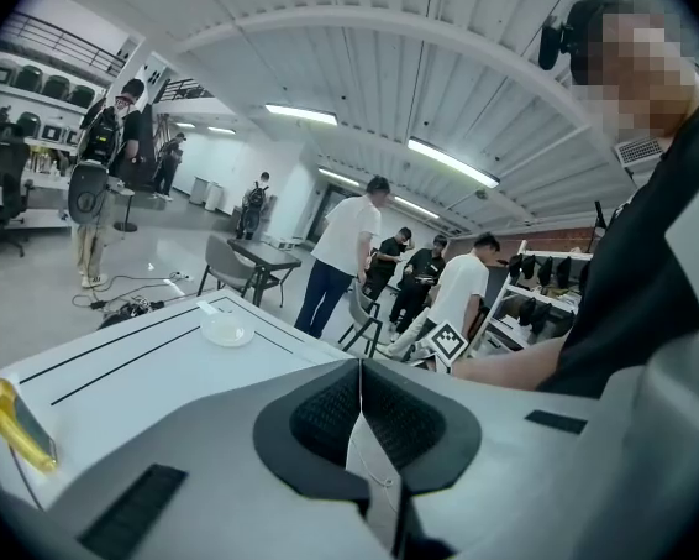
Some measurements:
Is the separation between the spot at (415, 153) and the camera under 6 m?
Yes.
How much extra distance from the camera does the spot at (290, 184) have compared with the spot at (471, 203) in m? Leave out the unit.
1.0
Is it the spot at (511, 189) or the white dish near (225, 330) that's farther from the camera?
spot at (511, 189)
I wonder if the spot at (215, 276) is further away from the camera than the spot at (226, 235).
No.
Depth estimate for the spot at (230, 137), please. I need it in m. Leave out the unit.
4.1
